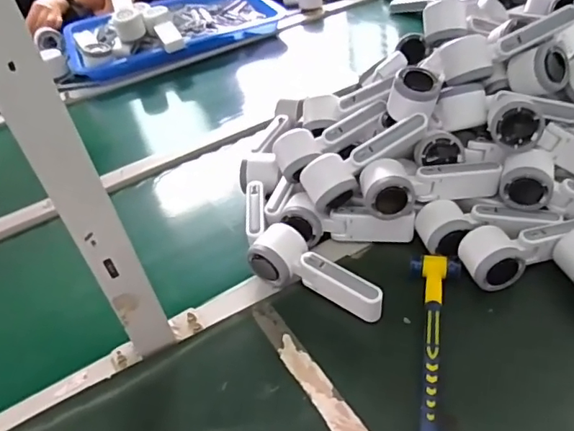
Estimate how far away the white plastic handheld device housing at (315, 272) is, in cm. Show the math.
Opposite edges: (256, 238), (376, 321)
True size ≈ 16.7 cm
Apparent size = √((376 − 256)² + (321 − 238)²) = 146 px
Focal length ≈ 520 px
Distance from the camera = focal length × true size / apparent size = 520 × 16.7 / 146 = 59.5 cm
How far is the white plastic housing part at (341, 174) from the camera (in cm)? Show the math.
Opposite edges: (307, 195), (426, 116)
True size ≈ 17.5 cm
Apparent size = √((426 − 307)² + (195 − 116)²) = 143 px
Distance from the camera = focal length × true size / apparent size = 520 × 17.5 / 143 = 63.6 cm
